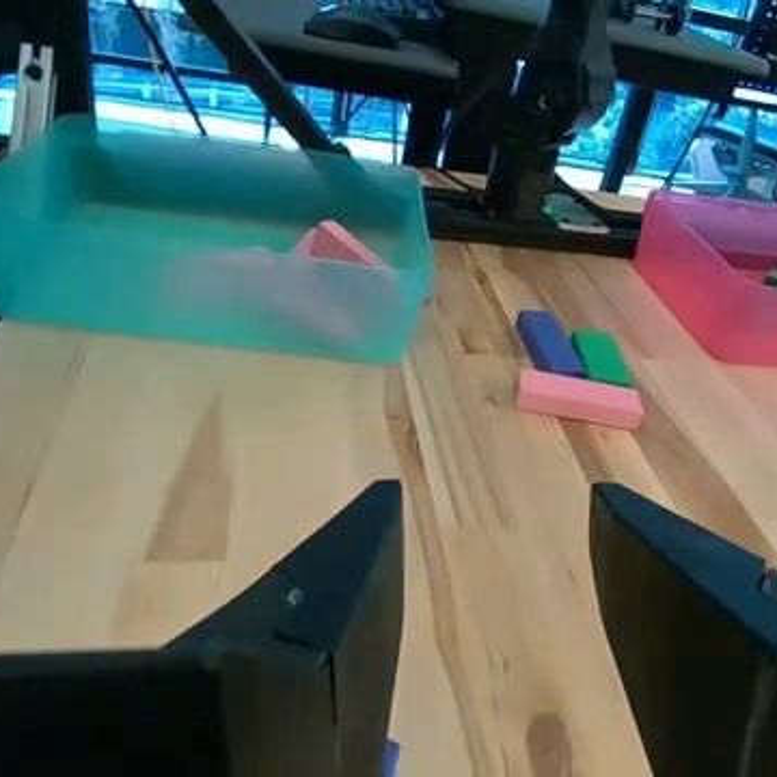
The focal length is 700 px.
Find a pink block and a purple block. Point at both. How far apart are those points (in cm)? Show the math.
Pink block: at (555, 396), depth ≈ 41.3 cm
Purple block: at (551, 352), depth ≈ 45.3 cm
Offset in the image plane ≈ 2.8 cm
Depth offset = 45.3 - 41.3 = 4.0 cm
Straight-line distance = √(offset in the image plane² + depth offset²) = √(2.8² + 4.0²) = 4.9 cm
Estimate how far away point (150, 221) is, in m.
0.515
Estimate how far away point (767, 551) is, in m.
0.355
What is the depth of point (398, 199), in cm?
53.5
